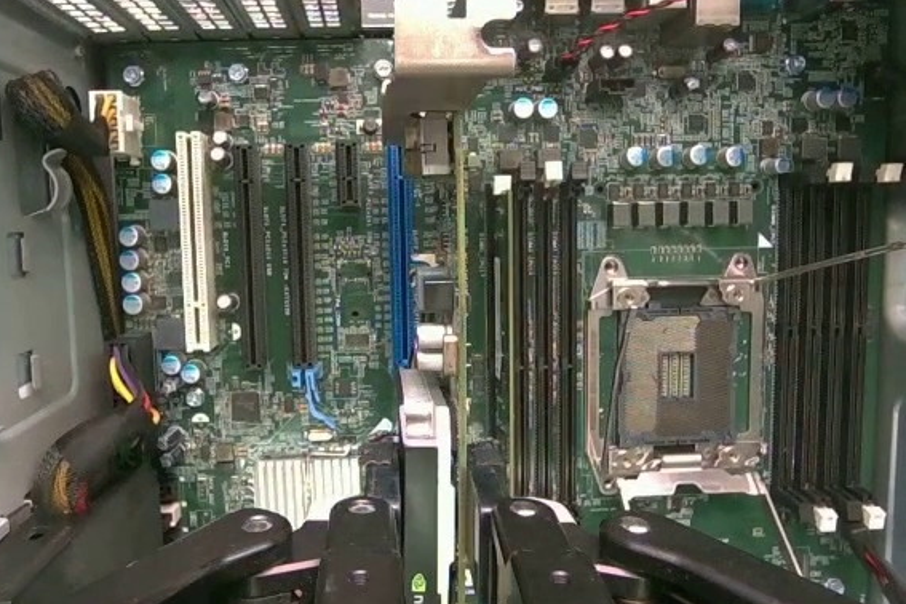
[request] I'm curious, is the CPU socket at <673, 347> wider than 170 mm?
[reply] nope
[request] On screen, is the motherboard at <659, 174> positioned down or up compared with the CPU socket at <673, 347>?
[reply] up
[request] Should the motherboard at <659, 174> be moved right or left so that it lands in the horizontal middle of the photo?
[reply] left
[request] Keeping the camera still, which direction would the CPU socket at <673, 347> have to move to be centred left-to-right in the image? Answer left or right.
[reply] left
